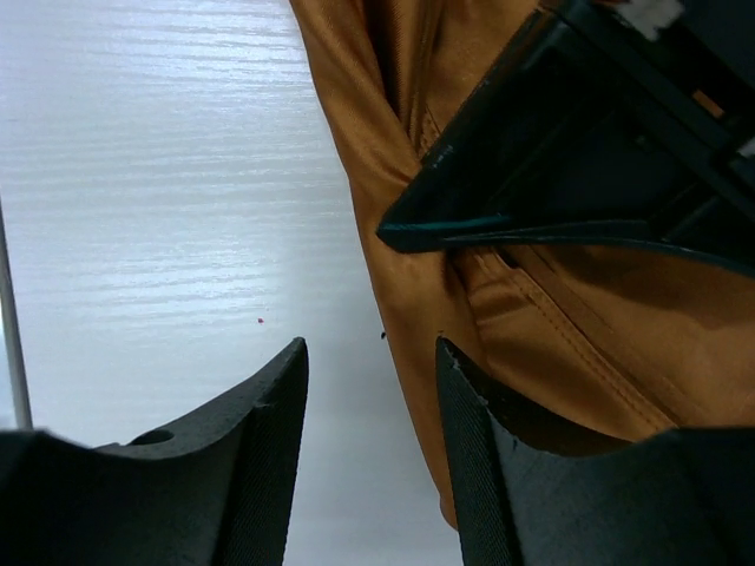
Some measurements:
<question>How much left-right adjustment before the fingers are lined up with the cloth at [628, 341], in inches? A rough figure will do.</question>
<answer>Right 4 inches</answer>
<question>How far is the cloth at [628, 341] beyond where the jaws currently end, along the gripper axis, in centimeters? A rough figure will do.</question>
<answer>2 centimeters</answer>
